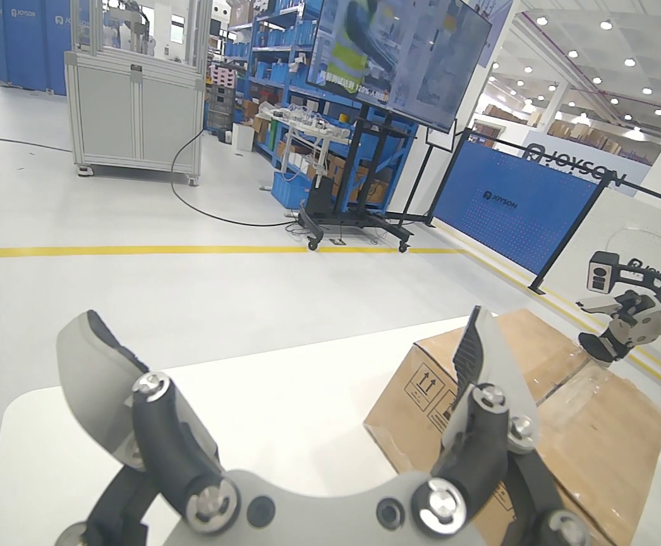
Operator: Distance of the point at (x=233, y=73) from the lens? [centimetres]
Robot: It's 489.8cm away.
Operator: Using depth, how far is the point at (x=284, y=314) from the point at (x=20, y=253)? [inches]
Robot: approx 53.0in
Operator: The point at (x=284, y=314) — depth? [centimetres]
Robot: Looks like 157.7cm.
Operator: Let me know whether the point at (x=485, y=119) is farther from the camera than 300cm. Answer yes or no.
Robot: Yes
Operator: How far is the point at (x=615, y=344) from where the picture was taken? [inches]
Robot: Estimated at 17.0in.
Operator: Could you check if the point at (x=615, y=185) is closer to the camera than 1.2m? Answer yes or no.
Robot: No
